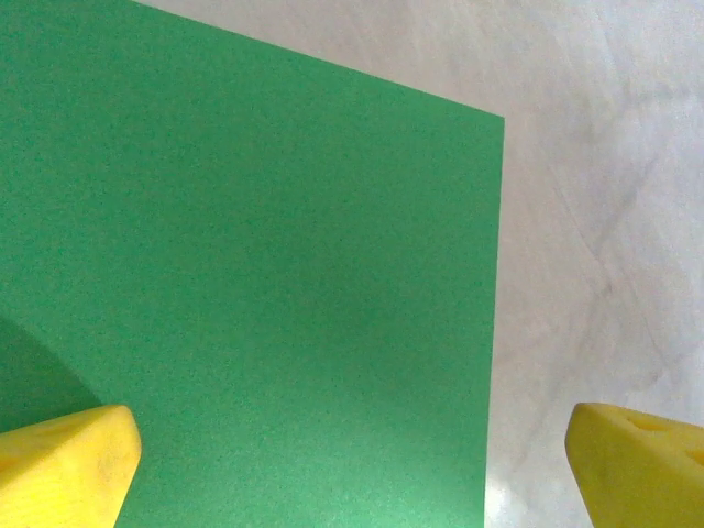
Operator: How far does the camera sit from the spot at (17, 469) in centimetres? Number only.
Robot: 6.6
Operator: Judging from the image, how far is the spot at (639, 165) from the spot at (303, 73) in centimetres? Number only.
Robot: 15.7
Operator: whats closer to the camera the spot at (372, 274) or the spot at (639, 165)
Robot: spot at (372, 274)
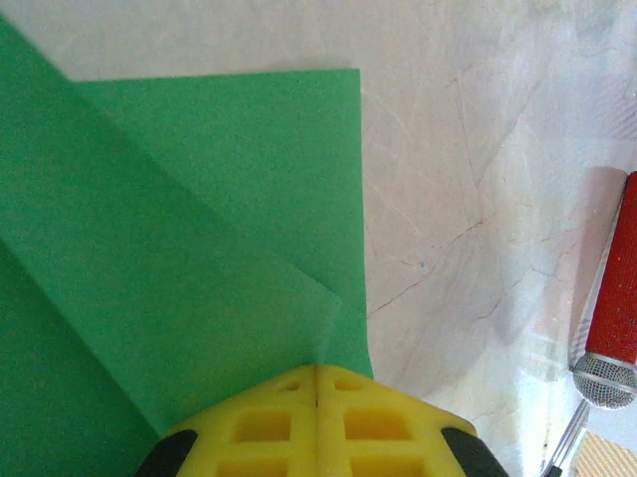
Operator: How far does the camera sit from the spot at (318, 82) in centimetres? Number only.
Robot: 7.8
Operator: Judging from the image, how far is the spot at (29, 323) from the spot at (470, 380) in centimetres? Number only.
Robot: 17.6
Operator: whats closer to the camera the spot at (358, 434) or the spot at (524, 391)
Robot: spot at (358, 434)
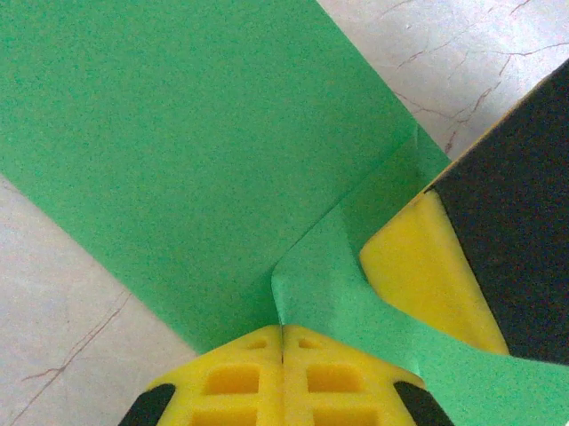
Operator: How far does the camera sit from the spot at (210, 169) in centimetres? Number only.
Robot: 9.3
Operator: Judging from the image, how far is the spot at (121, 119) from the spot at (105, 264) in centimetres? Number only.
Robot: 3.7
Operator: whats closer to the camera the spot at (481, 24) or the spot at (185, 109)
Robot: spot at (185, 109)
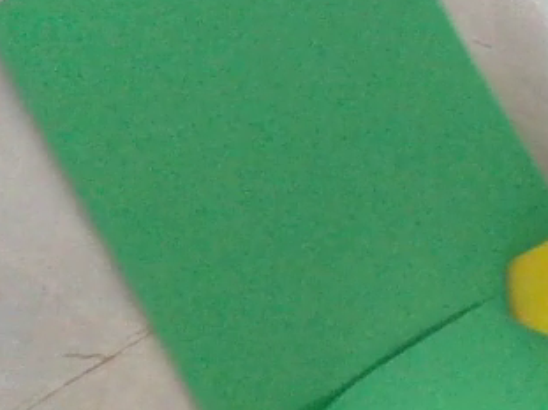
Operator: How far does the camera sit from the spot at (284, 409) in centimetres? Number only.
Robot: 14.5
Operator: Judging from the image, how far is the spot at (284, 409) from the spot at (337, 372) in centimetres? Number only.
Robot: 1.4
Operator: whats closer to the camera the spot at (534, 94) or the spot at (124, 109)
Robot: spot at (124, 109)
